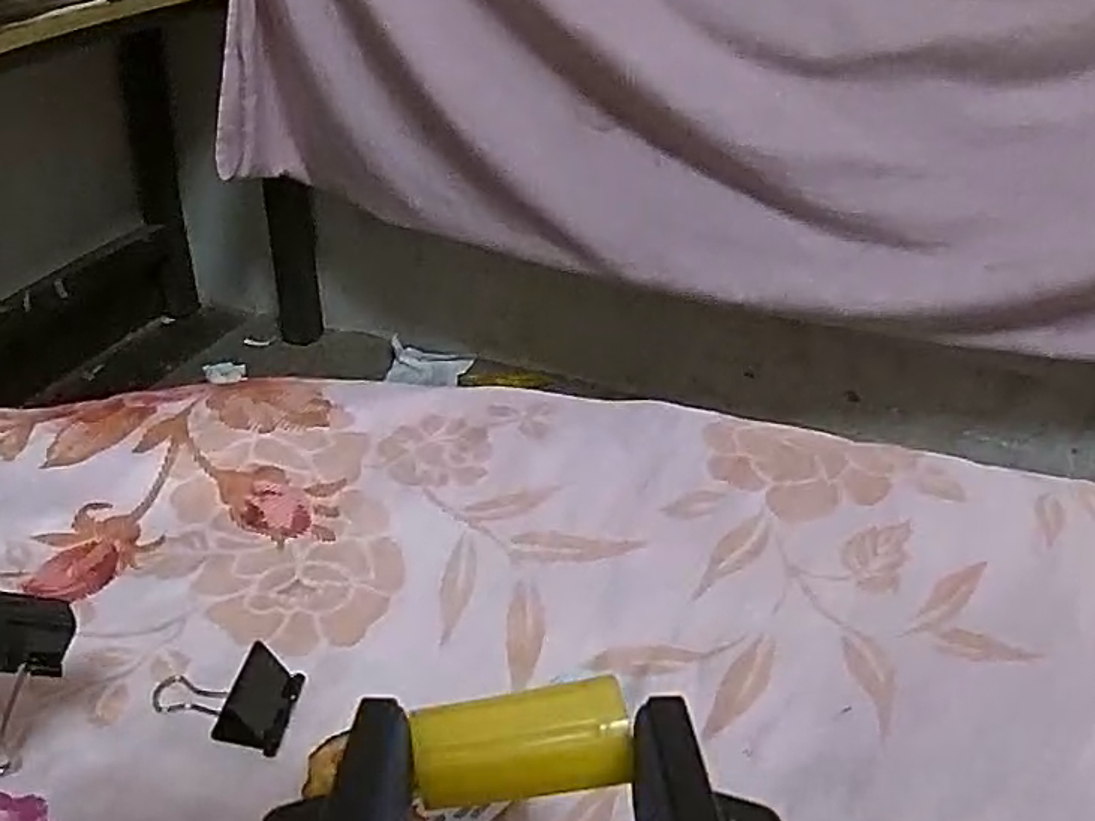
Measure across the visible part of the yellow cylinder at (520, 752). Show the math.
Actual size ~ 1.5 cm
Opposite edges: (511, 694), (528, 801)
Size in the image = sqrt((528 - 511)**2 + (801 - 694)**2) = 108 px
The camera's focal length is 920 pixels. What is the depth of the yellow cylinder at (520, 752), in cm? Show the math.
Distance = focal length * actual size / size in the image = 920 * 1.5 / 108 = 12.8 cm
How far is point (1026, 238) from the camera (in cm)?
79.6
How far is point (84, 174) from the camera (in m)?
1.305
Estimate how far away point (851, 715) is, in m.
0.192
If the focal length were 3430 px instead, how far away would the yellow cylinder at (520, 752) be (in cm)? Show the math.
Distance = focal length * actual size / size in the image = 3430 * 1.5 / 108 = 47.6 cm
